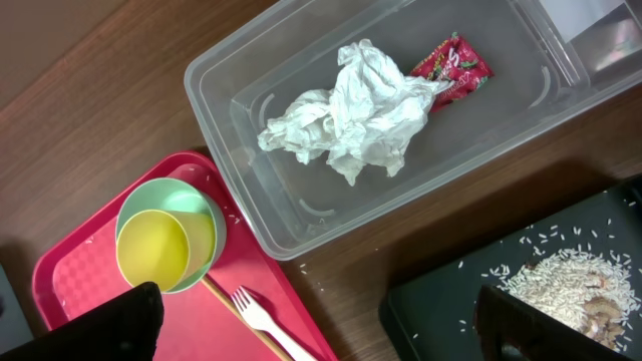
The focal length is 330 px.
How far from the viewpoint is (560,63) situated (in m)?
0.300

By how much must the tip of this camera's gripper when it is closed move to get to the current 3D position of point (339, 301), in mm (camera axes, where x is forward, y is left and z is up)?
(249, -23, -94)

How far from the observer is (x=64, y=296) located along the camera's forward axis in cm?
41.2

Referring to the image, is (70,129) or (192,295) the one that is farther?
(70,129)

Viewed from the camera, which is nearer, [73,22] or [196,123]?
[196,123]

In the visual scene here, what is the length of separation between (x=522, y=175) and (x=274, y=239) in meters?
0.244

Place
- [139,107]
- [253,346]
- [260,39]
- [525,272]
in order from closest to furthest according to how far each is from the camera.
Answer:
[260,39]
[525,272]
[253,346]
[139,107]

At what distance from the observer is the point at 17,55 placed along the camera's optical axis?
1.435 ft

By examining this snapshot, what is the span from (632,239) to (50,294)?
0.647 meters

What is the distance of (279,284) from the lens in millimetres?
356

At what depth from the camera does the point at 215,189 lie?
372 millimetres

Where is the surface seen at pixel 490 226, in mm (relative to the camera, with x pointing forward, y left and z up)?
(318, -169, -46)

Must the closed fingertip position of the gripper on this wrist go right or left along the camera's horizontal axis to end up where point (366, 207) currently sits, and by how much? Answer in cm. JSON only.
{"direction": "right", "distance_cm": 5.0}

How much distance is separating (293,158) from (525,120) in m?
0.231

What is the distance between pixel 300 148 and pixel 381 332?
20.6cm

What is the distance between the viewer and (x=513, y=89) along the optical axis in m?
0.312

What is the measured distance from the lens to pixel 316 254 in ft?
1.149

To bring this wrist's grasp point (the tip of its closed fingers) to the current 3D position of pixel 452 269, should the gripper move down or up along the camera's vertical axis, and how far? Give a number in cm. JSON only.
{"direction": "down", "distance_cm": 5.4}

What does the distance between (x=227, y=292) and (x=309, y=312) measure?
9.7 centimetres

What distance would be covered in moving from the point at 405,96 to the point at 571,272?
22.4cm

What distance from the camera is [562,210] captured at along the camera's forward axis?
302 millimetres

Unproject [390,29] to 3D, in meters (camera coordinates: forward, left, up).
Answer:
(0.336, -0.075, 0.156)

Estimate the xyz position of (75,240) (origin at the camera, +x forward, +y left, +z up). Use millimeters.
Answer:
(401, 302, -76)

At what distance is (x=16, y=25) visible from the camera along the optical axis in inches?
17.21

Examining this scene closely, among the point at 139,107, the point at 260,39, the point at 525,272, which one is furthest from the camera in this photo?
the point at 139,107

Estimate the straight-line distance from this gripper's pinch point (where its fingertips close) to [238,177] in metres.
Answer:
0.186

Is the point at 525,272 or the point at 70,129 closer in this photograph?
the point at 525,272
